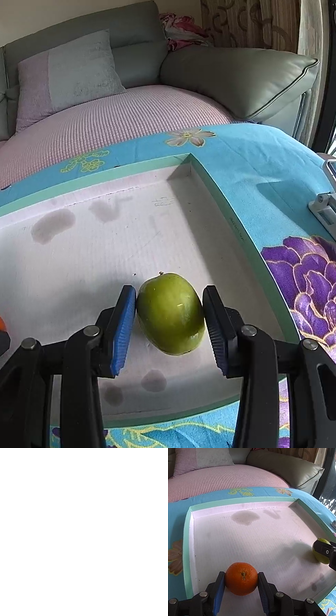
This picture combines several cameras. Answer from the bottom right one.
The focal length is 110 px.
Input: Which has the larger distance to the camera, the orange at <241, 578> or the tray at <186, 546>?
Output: the tray
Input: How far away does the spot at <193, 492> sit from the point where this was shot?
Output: 0.310 m
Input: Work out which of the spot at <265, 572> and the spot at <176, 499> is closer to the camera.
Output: the spot at <265, 572>
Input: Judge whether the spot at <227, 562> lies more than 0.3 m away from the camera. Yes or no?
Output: no
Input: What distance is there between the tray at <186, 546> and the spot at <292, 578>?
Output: 0.160 m
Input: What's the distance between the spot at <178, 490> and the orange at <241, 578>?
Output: 0.400 m
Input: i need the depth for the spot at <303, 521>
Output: 0.249 m
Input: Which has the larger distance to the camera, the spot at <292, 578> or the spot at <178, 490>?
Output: the spot at <178, 490>
